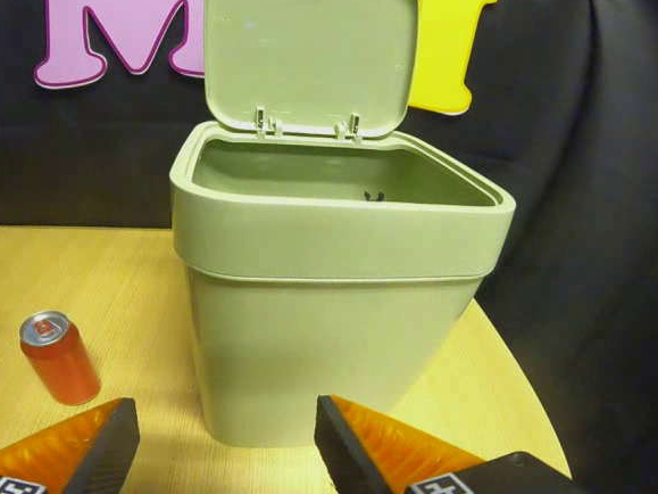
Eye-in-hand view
Operator: From the camera's point of view, is the spot at pixel (313, 295) or the spot at pixel (398, 482) farther away?
Robot: The spot at pixel (313, 295).
Operator: How distant is the spot at pixel (398, 482) from the spot at pixel (247, 265)? Round it.
Robot: 5 inches.
Operator: What depth does the camera see the spot at pixel (74, 376) at? Round it.
Robot: 11 inches.
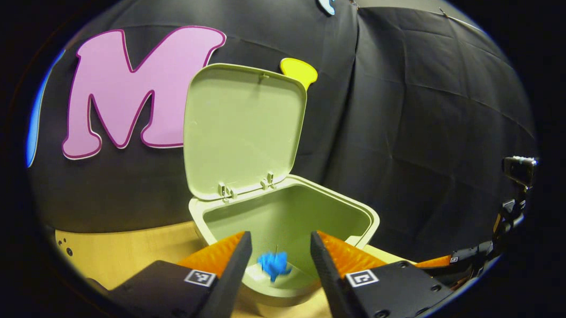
Operator: From the camera's point of view, is the spot at pixel (237, 181) or the spot at pixel (290, 151) farther away?
Robot: The spot at pixel (290, 151).
Operator: How distant is the spot at pixel (208, 83) from the spot at pixel (234, 39)? Round it.
Robot: 10 inches.
Operator: What depth does the camera see the spot at pixel (234, 39) at? Round it.
Robot: 11 inches.
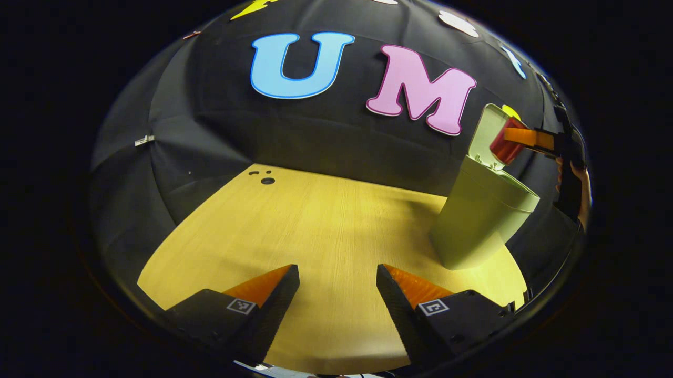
Operator: From the camera's point of view, is the spot at pixel (467, 214) or the spot at pixel (413, 154) farther away?
Robot: The spot at pixel (413, 154).
Operator: How distant is the spot at pixel (413, 154) from the spot at pixel (281, 300)? Round it.
Robot: 24 inches.
Operator: What depth does the camera see the spot at pixel (347, 92) at? Round it.
Robot: 17 inches.
